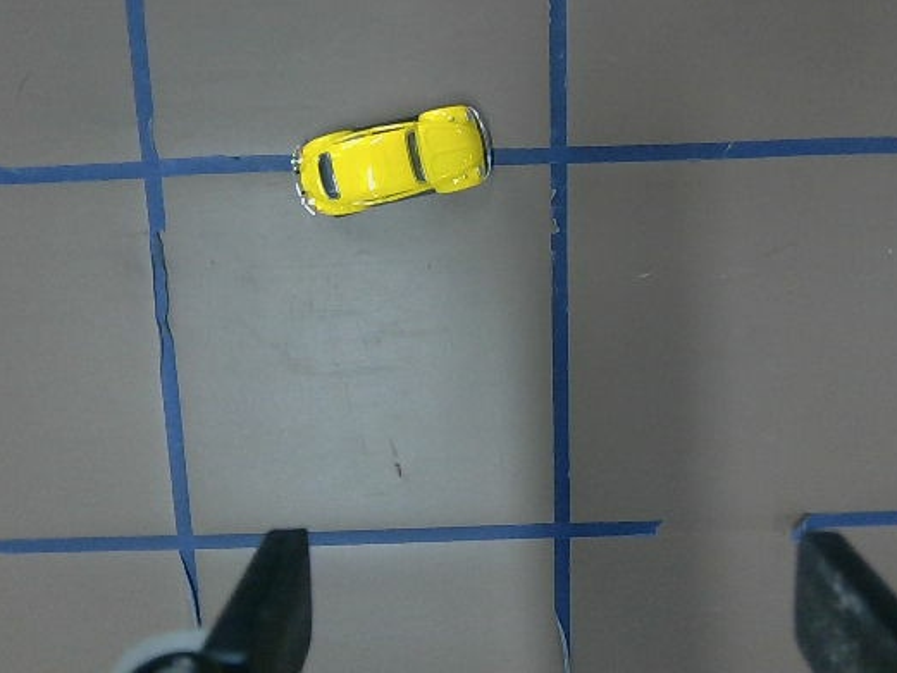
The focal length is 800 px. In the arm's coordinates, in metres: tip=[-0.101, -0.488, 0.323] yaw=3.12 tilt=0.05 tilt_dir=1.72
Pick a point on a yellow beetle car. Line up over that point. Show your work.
Yellow beetle car: pixel (352, 172)
Where the gripper would land: (500, 271)
Offset right in the image ~ -0.085 m
Offset up in the image ~ 0.061 m
Image right, in the arm's axes = (cos(yaw), sin(yaw)) = (cos(3.12), sin(3.12)) = (-1.000, 0.022)
Image up, in the arm's axes = (-sin(yaw), cos(yaw)) = (-0.022, -1.000)
Move = offset right * image right + offset up * image up = -0.085 * (-1.000, 0.022) + 0.061 * (-0.022, -1.000) = (0.084, -0.063) m
Goal = tip + move = (-0.101, -0.488) + (0.084, -0.063) = (-0.017, -0.551) m
Length of the move = sqrt(0.084**2 + (-0.063)**2) = 0.105 m
Lined up before moving (within 0.02 m)? 0.105 >= 0.02, so no
